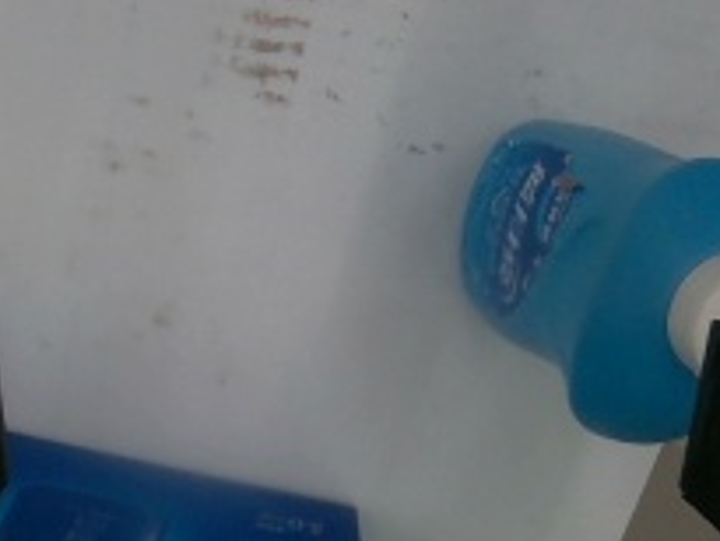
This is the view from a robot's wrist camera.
| further back: the spot at pixel (131, 293) or the spot at pixel (563, 135) | The spot at pixel (131, 293) |
| depth at the spot at pixel (444, 93) | 0.352m |
| the spot at pixel (12, 307) distance from viewpoint | 0.352m |
| distance from camera to the spot at pixel (574, 75) | 0.358m |
| dist the spot at pixel (131, 293) to the spot at pixel (574, 75) | 0.226m |
| depth reading for the spot at pixel (718, 64) | 0.364m |
